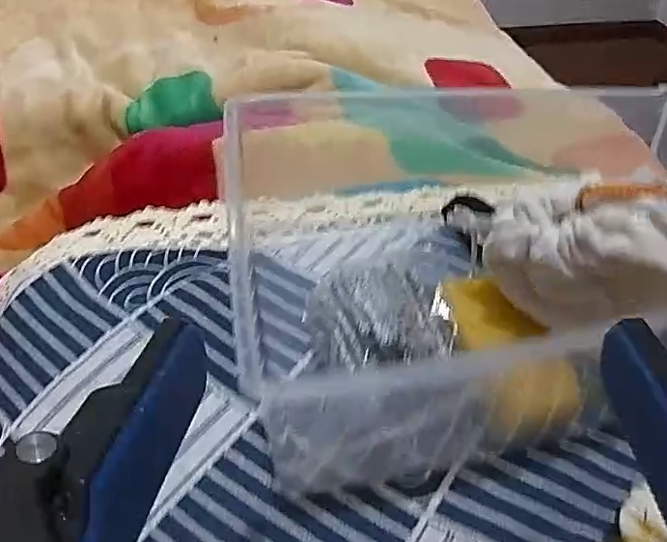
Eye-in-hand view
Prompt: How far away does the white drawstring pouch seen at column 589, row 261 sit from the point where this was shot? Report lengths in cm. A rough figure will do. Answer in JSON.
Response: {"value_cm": 18}

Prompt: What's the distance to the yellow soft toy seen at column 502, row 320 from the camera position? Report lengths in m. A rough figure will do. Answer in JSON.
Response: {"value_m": 0.22}

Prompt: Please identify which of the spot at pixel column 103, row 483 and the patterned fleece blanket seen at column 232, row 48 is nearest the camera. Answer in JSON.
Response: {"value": "spot at pixel column 103, row 483"}

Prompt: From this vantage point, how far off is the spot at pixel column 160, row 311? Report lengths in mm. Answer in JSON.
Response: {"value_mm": 261}

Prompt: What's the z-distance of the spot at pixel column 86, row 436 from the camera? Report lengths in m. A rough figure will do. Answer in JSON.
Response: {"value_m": 0.08}

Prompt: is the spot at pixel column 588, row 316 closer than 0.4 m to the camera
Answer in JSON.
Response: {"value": true}

